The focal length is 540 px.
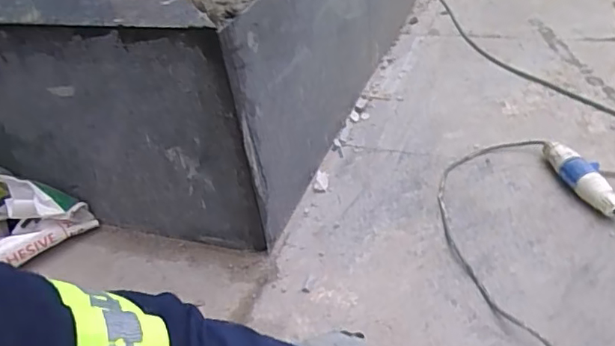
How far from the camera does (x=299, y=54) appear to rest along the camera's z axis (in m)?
0.950

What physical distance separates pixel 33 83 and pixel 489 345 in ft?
2.661

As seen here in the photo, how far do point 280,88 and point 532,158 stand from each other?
517mm

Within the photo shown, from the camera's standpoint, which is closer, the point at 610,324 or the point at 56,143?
the point at 610,324

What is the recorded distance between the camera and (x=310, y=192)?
103.9 cm

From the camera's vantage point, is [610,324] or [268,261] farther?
[268,261]

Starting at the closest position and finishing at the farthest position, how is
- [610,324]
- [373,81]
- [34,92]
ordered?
[610,324] → [34,92] → [373,81]

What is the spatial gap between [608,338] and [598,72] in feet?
2.552

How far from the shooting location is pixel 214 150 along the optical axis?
2.694 ft

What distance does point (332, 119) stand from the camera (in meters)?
1.156

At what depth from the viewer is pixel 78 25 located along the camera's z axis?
774 mm

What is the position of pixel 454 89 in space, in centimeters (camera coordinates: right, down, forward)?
(35.5, -20.3, 130.5)

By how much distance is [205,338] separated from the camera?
0.290 meters

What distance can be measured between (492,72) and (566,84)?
170mm

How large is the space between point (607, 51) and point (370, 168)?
757 mm

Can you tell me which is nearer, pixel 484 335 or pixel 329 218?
pixel 484 335

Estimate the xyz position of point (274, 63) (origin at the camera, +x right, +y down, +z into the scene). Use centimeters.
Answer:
(-5.2, -17.6, 86.0)

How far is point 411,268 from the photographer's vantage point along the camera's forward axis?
2.848 ft

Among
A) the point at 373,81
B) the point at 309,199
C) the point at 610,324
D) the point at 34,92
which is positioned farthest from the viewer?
the point at 373,81

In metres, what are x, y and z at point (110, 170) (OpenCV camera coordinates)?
(-0.344, -0.004, 0.944)

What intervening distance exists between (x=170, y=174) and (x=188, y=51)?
237 millimetres

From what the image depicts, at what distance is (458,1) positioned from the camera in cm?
180.7

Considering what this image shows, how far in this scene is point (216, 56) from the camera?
71.4cm
